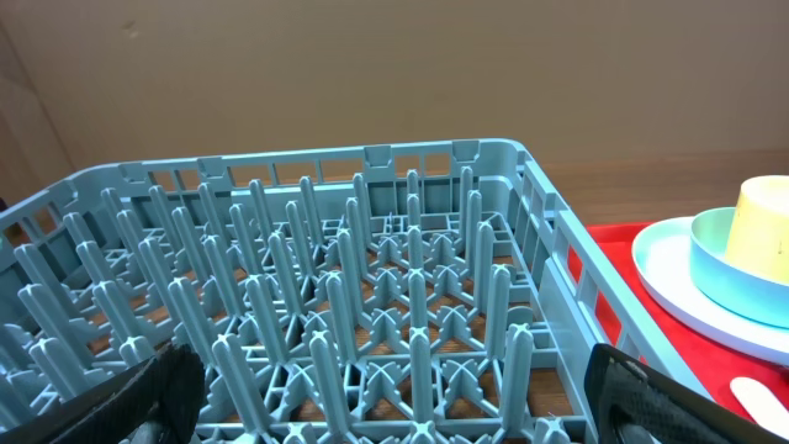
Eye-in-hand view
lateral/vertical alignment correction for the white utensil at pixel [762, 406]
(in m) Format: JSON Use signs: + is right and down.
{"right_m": 0.224, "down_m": 0.134}
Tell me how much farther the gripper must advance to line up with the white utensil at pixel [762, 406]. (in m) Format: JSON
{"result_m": 0.098}
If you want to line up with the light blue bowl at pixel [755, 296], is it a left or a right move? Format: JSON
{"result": "right"}
